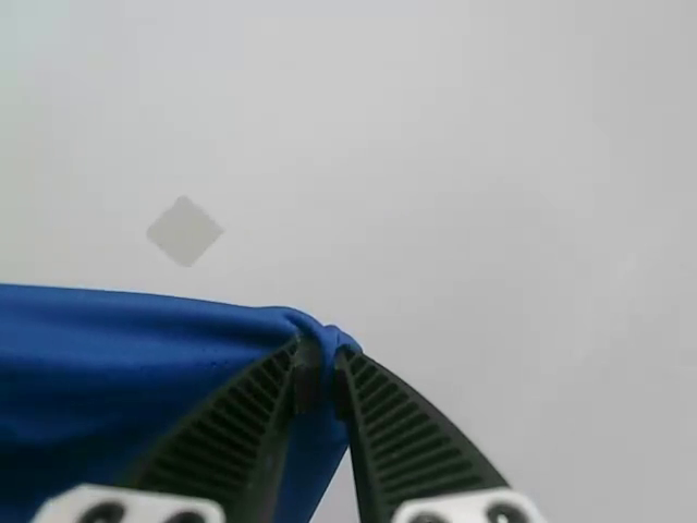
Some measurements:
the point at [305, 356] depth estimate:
12.2 cm.
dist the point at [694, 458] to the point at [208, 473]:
32.1 cm.
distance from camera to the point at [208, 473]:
8.3 cm.
